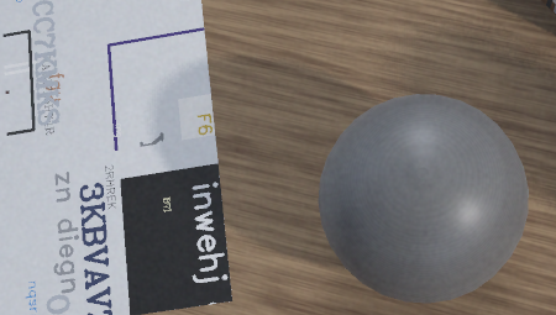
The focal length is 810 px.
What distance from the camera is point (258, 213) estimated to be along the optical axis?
254mm

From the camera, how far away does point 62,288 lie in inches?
10.17

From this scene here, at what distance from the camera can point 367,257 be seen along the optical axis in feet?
0.657

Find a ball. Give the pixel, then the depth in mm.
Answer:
(423, 198), 190 mm

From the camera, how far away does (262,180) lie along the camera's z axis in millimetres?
257

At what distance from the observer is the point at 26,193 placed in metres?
0.269

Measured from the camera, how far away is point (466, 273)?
198mm

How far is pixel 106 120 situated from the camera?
0.271 metres
